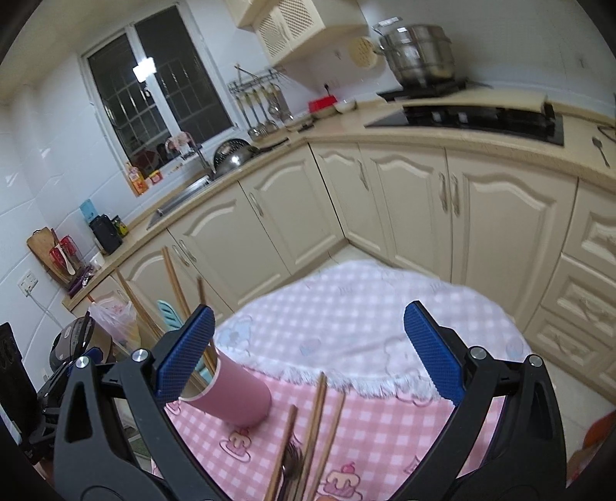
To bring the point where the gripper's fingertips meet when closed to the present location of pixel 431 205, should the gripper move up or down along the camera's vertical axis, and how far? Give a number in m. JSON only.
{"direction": "up", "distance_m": 0.147}

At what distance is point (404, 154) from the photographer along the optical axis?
2.394 feet

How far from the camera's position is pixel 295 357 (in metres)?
0.304

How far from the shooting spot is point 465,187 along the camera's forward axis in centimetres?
58.0

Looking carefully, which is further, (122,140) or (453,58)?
(122,140)

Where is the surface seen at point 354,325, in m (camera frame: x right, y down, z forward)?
(0.062, 0.123, 0.315)

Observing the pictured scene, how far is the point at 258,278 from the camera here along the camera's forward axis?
4.463 ft

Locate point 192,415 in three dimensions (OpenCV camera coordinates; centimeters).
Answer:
(-18.5, 28.0, 26.0)

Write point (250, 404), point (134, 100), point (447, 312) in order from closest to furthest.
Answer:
point (250, 404) < point (447, 312) < point (134, 100)

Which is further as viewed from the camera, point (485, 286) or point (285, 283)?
point (285, 283)

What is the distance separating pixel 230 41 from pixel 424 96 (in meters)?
1.504

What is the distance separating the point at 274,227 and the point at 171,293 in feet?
2.276

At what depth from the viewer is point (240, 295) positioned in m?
1.337

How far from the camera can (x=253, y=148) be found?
1.250 m

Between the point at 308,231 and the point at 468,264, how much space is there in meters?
0.923

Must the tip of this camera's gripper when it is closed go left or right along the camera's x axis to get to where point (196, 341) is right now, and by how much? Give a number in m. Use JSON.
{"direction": "left", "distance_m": 0.051}

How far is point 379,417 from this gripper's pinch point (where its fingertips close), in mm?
192

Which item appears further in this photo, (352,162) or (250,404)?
(352,162)

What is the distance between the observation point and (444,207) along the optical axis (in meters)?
0.700

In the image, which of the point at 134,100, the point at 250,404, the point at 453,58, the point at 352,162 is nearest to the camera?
the point at 250,404

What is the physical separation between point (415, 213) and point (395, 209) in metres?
0.116

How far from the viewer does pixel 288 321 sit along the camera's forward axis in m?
0.366

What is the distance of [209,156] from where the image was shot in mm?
1516

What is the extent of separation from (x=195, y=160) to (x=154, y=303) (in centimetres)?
99.3

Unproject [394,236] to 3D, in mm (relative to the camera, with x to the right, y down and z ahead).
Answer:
(398, -4, 1073)

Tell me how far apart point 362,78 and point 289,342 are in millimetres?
1570

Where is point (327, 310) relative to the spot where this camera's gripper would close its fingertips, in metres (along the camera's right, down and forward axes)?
(0.025, 0.076, 0.227)
